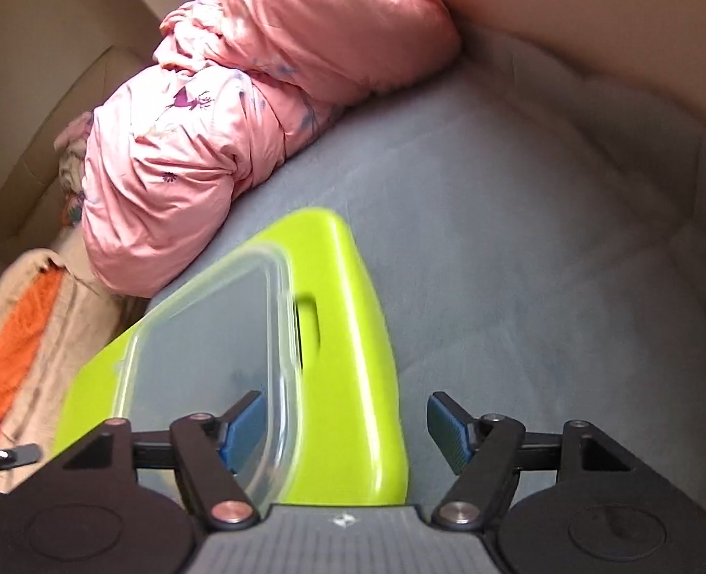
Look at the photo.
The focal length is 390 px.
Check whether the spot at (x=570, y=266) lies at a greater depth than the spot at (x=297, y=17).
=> nope
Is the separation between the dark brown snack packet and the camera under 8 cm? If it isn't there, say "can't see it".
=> can't see it
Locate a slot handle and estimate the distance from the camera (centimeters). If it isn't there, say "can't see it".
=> (x=311, y=332), 16.4 cm
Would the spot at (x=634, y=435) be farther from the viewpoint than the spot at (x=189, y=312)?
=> nope
